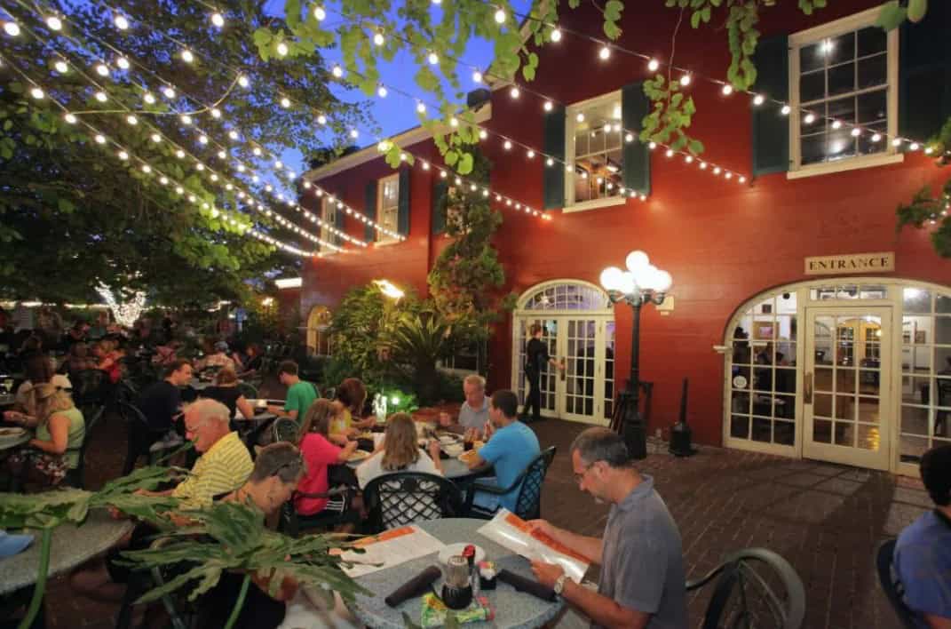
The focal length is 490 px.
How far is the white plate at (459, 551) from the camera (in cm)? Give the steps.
Endpoints: (438, 552), (485, 552)
Actual size ~ 19.1 cm
Size in the image = 485 - 438 = 47 px
Depth = focal length * actual size / size in the image = 490 * 19.1 / 47 = 199.1 cm
